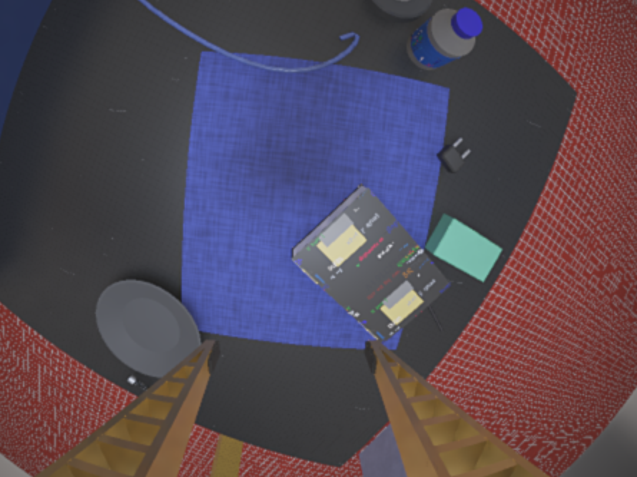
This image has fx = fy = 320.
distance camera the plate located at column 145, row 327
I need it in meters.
~0.422 metres.
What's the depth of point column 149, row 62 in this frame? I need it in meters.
~0.324 metres.
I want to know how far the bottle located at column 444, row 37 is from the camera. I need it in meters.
~0.266 metres.
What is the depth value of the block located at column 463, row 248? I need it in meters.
~0.395 metres.
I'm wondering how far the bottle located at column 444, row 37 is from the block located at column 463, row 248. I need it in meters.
~0.255 metres.
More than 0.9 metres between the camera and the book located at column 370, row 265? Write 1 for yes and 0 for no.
0
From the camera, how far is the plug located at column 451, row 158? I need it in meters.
~0.368 metres.
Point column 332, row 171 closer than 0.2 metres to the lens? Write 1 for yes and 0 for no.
0
